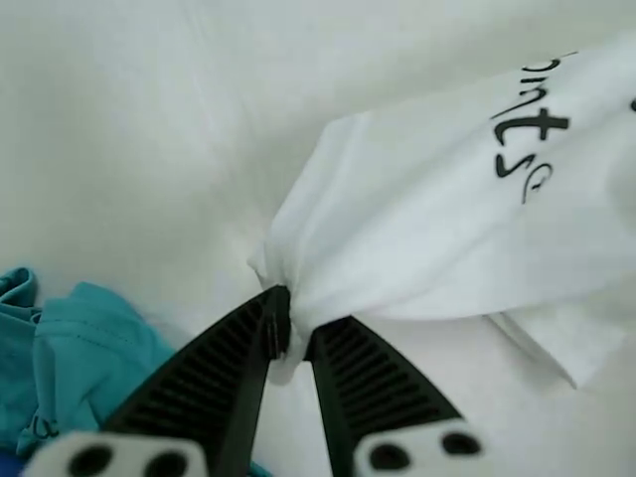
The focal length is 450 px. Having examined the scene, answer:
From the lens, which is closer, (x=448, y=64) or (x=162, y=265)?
(x=448, y=64)

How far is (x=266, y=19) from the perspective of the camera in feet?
0.653

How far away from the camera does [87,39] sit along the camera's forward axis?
215mm

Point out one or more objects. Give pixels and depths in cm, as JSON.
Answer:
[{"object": "heaped teal shirt", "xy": [89, 369], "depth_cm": 19.4}]

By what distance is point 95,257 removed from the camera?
0.755 feet

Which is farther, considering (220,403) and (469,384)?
(469,384)

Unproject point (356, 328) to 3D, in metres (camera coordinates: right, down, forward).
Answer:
(0.009, 0.023, 0.115)

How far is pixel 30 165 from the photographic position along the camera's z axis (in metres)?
0.230

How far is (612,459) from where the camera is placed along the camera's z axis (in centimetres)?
19.7

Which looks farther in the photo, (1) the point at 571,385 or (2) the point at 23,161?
(2) the point at 23,161

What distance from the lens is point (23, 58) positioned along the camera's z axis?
0.222 m

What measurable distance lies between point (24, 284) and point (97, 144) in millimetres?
80

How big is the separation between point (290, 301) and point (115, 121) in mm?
145

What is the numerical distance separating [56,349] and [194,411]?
0.462ft

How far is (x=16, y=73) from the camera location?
224 mm

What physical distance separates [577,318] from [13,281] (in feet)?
0.860

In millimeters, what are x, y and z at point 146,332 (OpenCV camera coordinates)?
(-81, 44, 210)

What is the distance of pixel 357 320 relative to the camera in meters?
0.119
